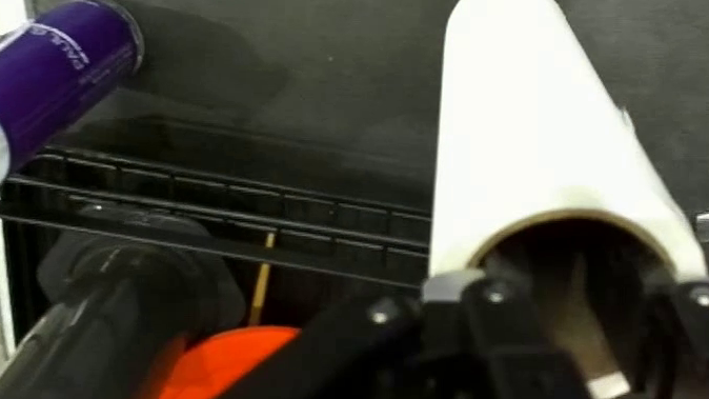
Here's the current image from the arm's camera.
Q1. Order the point at (x=306, y=94) and the point at (x=69, y=333) by distance to the camera: which is closest?
A1. point at (x=69, y=333)

Q2. Tell me the distance between the camera and the point at (x=378, y=5). Report lengths in cm. Just the number.
A2. 37.9

Q3. Using depth, how far is the point at (x=306, y=94) from the point at (x=236, y=161) in cm? Just the number.
A3. 5.9

Q4. What depth does the camera see the point at (x=345, y=286) at in cm? Just the number.
A4. 42.9

